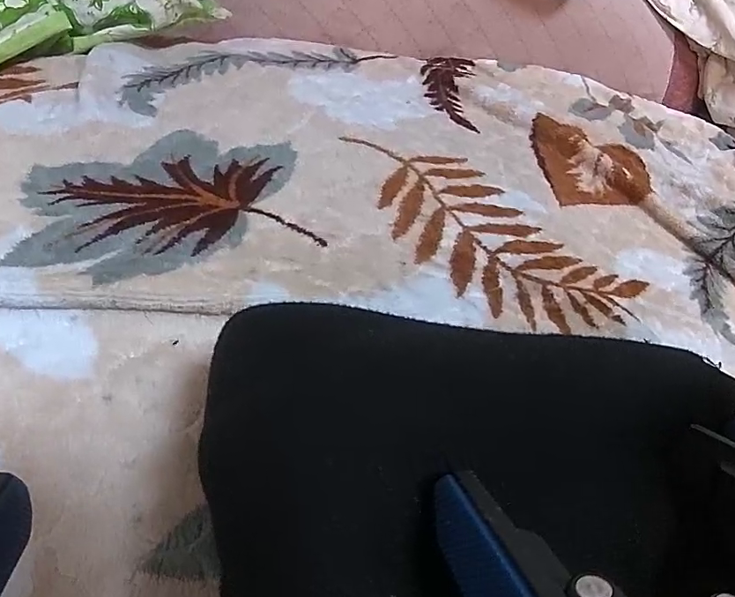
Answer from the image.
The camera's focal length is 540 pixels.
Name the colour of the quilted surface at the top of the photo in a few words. Dusty pink.
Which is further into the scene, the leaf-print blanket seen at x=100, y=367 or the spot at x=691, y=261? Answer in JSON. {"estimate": "spot at x=691, y=261"}
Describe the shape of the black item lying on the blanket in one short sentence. It is flat and broad, with a rounded corner and a slightly wavy top edge.
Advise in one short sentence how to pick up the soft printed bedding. Pinch a loose fold or edge of the fabric and lift it gently so it doesn't snag.
